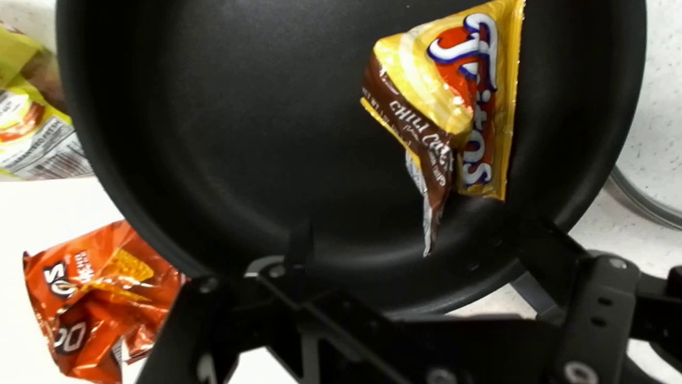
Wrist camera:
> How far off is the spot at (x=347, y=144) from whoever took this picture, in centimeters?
The spot at (x=347, y=144) sits about 24.9 cm away.
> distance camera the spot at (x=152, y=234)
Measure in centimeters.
That's 22.5 cm.
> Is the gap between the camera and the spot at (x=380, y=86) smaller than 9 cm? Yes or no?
No
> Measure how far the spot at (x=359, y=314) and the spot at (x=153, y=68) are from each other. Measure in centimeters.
The distance is about 20.7 cm.
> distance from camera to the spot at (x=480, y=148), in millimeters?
The camera is 225 mm from the spot at (x=480, y=148).
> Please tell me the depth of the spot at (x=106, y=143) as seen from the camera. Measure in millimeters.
Around 210 mm.
